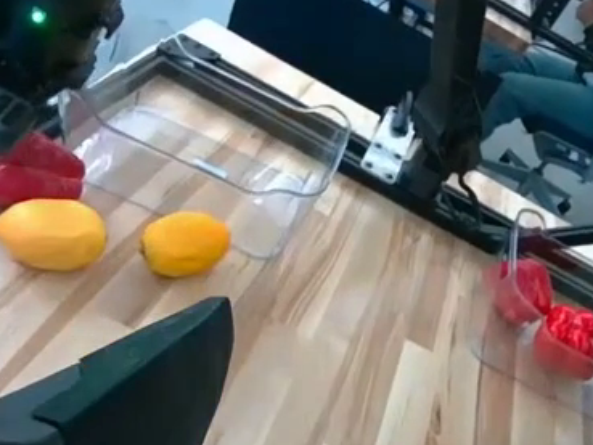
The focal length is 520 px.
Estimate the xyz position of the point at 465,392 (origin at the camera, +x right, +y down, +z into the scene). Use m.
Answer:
(0.170, 0.173, 0.503)

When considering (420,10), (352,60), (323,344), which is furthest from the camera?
(352,60)

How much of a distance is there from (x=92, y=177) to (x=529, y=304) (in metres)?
0.477

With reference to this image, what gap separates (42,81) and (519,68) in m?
1.768

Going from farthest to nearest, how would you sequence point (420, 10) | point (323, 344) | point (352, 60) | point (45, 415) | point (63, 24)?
point (352, 60), point (420, 10), point (323, 344), point (63, 24), point (45, 415)

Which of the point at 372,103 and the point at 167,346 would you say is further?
the point at 372,103

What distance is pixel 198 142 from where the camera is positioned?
639 mm

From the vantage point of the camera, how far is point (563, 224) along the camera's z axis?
73.6 centimetres

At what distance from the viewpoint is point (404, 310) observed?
555 mm

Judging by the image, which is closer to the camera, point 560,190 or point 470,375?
point 470,375

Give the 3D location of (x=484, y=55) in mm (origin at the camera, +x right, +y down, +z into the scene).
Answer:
(574, -513, 1531)

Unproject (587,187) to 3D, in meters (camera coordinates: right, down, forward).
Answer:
(1.646, -0.204, 2.736)

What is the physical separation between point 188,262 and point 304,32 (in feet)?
4.453

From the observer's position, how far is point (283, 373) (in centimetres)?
46.2

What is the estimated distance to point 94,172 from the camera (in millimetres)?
554

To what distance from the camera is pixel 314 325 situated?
50.8 cm

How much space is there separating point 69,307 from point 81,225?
67mm

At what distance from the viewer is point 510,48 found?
4.857ft

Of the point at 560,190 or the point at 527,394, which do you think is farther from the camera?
the point at 560,190

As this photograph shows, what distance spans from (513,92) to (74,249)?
1781 mm

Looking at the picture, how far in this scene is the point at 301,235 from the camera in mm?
586

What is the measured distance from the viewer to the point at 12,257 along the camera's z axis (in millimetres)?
463

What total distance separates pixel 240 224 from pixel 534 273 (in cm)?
33.9
